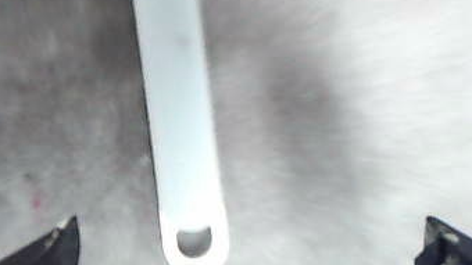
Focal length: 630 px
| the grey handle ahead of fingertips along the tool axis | 67 mm. |
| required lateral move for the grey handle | Left. |
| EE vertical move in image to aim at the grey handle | Up. |
